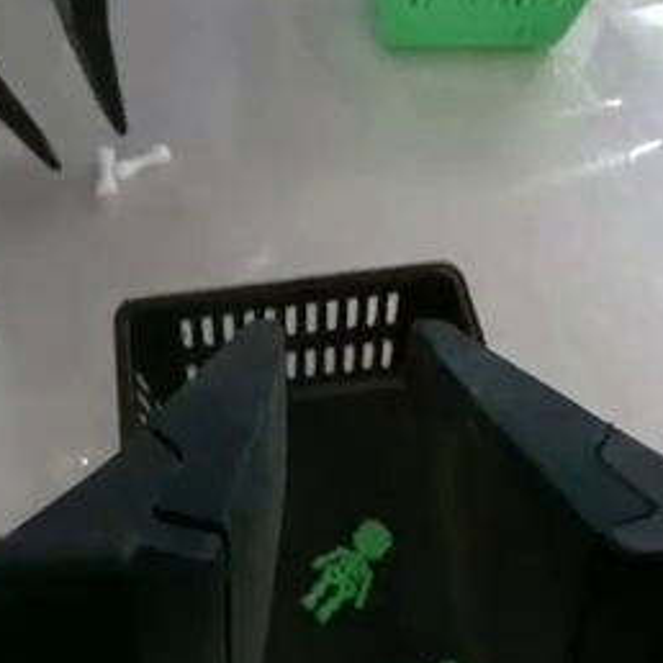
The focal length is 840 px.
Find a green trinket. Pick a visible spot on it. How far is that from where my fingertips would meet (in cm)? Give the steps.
Where the fingertips would meet: pixel (369, 367), depth ≈ 10.9 cm
Green trinket: pixel (348, 566), depth ≈ 25.5 cm
Forward = object depth − fingertip depth = 25.5 − 10.9 = 14.6 cm
Right of the fingertips ≈ 0.8 cm
Down from the fingertips ≈ 8.6 cm
Straight-line distance = √(forward² + right² + down²) = √(14.6² + 0.8² + 8.6²) = 17.0 cm
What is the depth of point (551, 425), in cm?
7.6
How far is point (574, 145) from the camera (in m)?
0.38
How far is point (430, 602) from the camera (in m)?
0.26
